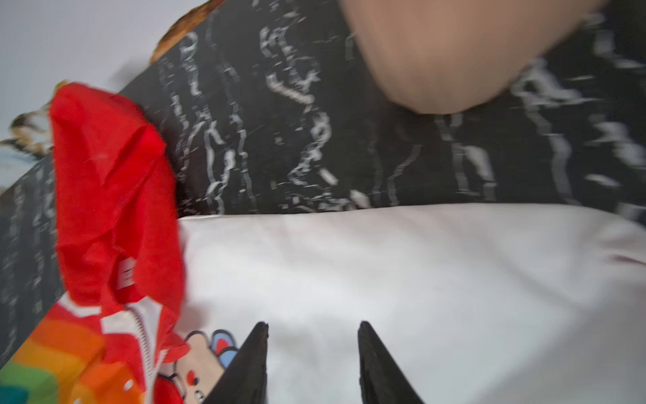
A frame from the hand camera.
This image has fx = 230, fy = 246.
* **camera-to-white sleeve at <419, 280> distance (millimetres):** 166
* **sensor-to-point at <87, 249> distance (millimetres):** 273
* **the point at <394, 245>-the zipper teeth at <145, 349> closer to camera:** point at <394, 245>
